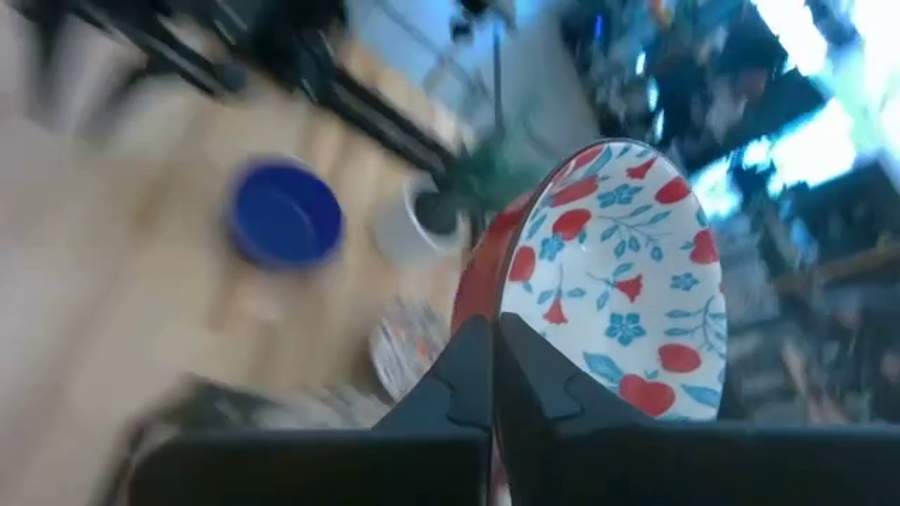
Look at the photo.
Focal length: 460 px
**Does the blue mini bowl @ (286, 219) stretch wider than 0.21 m?**
no

**How far is the floral mini bowl @ (595, 260) to the blue mini bowl @ (286, 219)? In metres, please. Answer in a sentence.**
The vector from the floral mini bowl @ (595, 260) to the blue mini bowl @ (286, 219) has a length of 0.39 m.

**Report the depth value at the blue mini bowl @ (286, 219). In metres, please. Answer in a sentence.**
The distance from the camera to the blue mini bowl @ (286, 219) comes out to 0.50 m.

